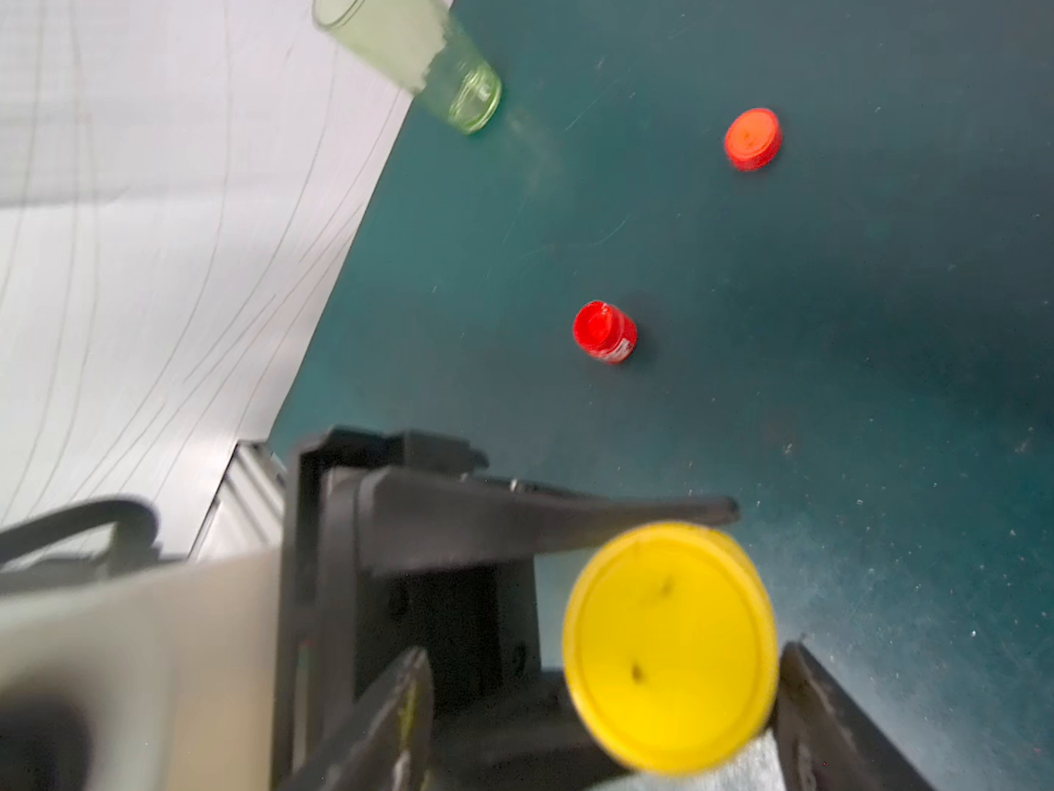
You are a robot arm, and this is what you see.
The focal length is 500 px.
A grasp on the yellow lid located at column 670, row 619 requires a jaw opening of about three centimetres.
When the red lid located at column 753, row 136 and the yellow lid located at column 670, row 619 are compared by distance to the camera, the closer is the yellow lid.
As the crow flies, the yellow lid located at column 670, row 619 to the red lid located at column 753, row 136 is thirty-two centimetres.
